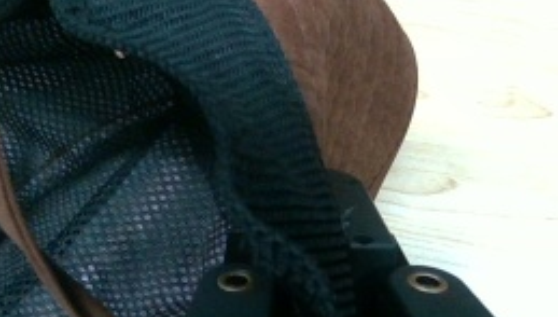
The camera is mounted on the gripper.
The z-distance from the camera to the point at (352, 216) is 9.5 cm.
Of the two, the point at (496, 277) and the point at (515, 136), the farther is the point at (515, 136).
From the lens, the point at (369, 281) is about 8.3 cm away.
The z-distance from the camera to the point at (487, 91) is 28.6 cm.
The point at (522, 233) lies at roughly 22.7 cm from the camera.
